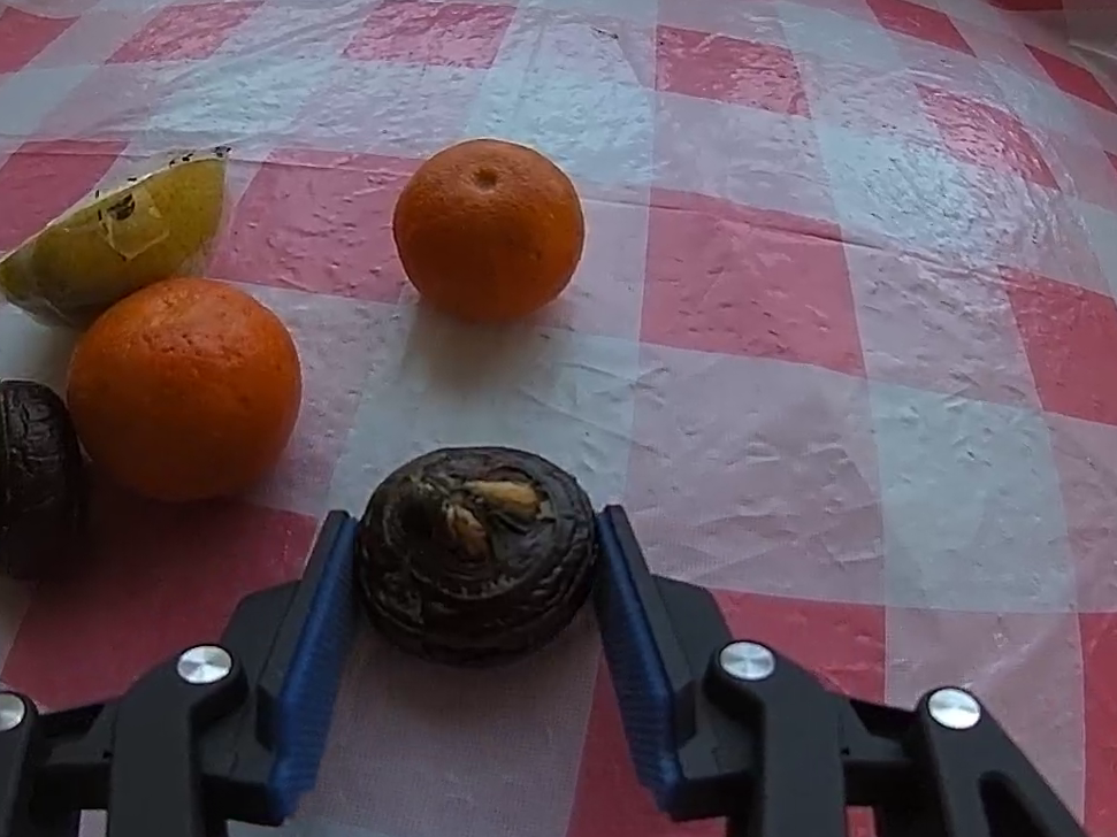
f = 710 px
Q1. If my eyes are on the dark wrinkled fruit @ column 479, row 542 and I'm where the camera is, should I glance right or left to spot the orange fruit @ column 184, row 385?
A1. Left.

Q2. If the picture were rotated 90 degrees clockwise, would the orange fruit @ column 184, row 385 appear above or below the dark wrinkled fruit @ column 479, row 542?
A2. Above.

